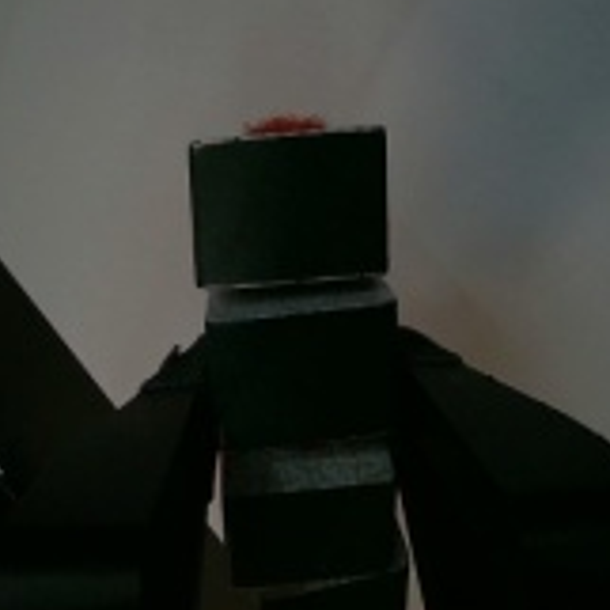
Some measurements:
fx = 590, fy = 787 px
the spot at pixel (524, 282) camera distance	9 inches
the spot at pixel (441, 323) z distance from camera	9 inches
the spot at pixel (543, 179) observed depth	8 inches
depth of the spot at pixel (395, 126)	9 inches
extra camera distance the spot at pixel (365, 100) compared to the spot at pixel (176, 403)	5 inches
